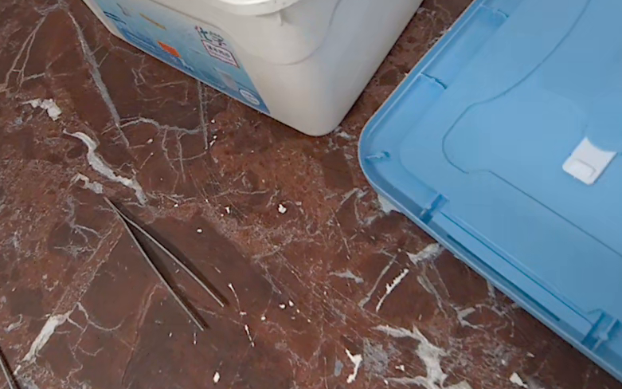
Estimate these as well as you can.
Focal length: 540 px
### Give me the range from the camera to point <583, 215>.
35.3 cm.

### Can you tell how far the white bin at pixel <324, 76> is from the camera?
35.1 cm.

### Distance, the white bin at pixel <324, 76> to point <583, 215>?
17.4 cm.

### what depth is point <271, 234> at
39.4 cm.

